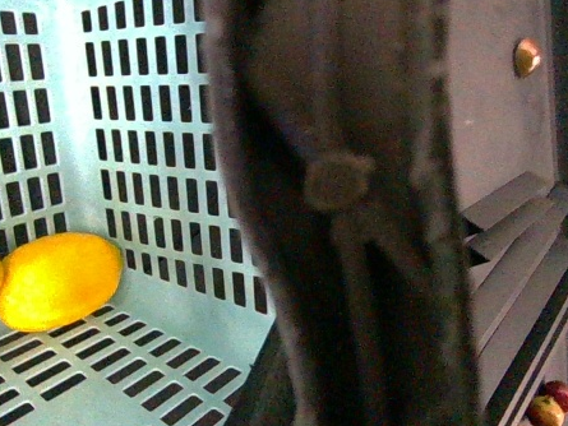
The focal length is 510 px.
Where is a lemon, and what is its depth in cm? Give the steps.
Location: (63, 276)
Edges: (43, 237), (71, 322)
Size in pixels = sqrt((71 - 43)^2 + (322 - 237)^2) = 89 px
Actual size ≈ 5.2 cm
Depth = focal length * actual size / size in pixels = 510 * 5.2 / 89 = 29.8 cm
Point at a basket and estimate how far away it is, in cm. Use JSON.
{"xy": [35, 80], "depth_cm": 30.4}
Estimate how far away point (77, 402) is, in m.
0.248
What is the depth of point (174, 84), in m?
0.278
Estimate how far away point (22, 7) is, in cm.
29.1
